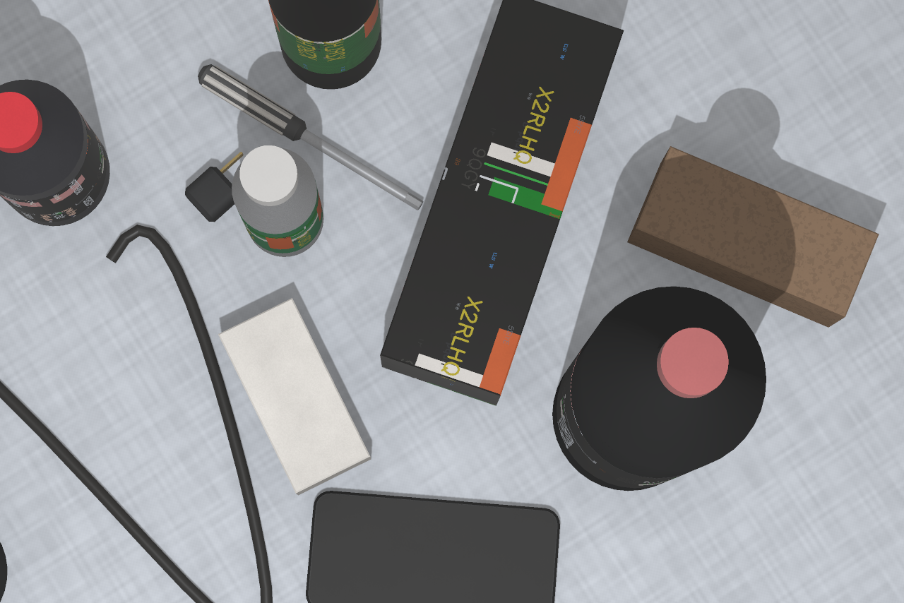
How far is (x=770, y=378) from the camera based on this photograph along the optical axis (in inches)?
50.64

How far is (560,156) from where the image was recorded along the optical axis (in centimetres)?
123.0

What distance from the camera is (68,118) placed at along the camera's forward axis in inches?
46.73

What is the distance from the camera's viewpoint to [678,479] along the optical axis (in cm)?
127.8

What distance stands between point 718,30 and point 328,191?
0.250 meters

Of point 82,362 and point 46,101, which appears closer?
point 46,101

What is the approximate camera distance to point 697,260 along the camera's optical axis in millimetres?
1258

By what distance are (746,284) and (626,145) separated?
0.112m

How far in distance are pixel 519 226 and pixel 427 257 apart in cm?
5.4

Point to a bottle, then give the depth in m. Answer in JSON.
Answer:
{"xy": [49, 155], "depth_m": 1.176}

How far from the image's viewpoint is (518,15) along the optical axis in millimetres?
1240

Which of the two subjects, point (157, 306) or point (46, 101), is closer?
point (46, 101)

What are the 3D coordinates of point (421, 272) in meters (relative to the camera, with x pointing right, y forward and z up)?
(-0.017, 1.220, 0.016)

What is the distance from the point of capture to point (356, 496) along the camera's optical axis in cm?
126.6

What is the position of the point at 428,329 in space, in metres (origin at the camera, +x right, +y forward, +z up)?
(-0.013, 1.216, -0.015)

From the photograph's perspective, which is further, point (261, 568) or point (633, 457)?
point (261, 568)

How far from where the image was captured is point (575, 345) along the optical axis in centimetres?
128.7

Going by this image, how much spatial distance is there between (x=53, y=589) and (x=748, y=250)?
440 millimetres
